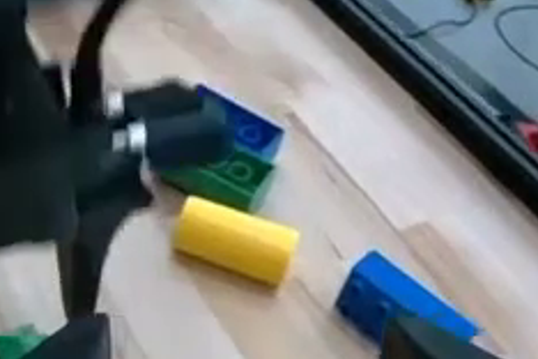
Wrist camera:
Need the yellow cylinder at column 244, row 242's length.
A) 37 millimetres B) 61 millimetres

B

Find the true width of the yellow cylinder at column 244, row 242.
A) 8 millimetres B) 30 millimetres C) 16 millimetres

B

Camera-to-yellow cylinder at column 244, row 242 range?
A) 185 millimetres B) 784 millimetres C) 381 millimetres

C

